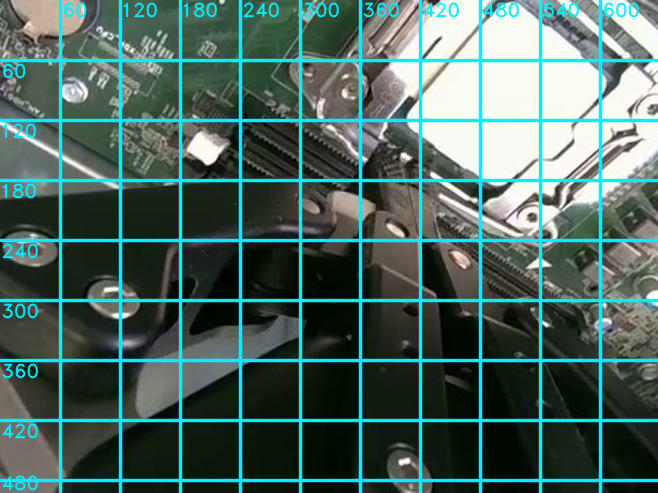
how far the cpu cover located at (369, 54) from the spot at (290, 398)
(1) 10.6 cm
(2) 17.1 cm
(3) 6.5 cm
1
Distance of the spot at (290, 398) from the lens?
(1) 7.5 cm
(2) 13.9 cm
1
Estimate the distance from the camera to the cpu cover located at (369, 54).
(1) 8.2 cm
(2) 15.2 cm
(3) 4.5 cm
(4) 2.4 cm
2
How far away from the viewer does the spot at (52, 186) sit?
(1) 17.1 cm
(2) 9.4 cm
1
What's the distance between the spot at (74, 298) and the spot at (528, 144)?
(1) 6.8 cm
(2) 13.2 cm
2
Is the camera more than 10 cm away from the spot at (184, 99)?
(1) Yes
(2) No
1
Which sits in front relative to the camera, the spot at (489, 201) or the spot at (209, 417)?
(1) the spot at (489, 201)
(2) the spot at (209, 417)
2
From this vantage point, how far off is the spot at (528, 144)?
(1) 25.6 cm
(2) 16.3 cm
2
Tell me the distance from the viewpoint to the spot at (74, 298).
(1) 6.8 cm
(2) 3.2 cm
1
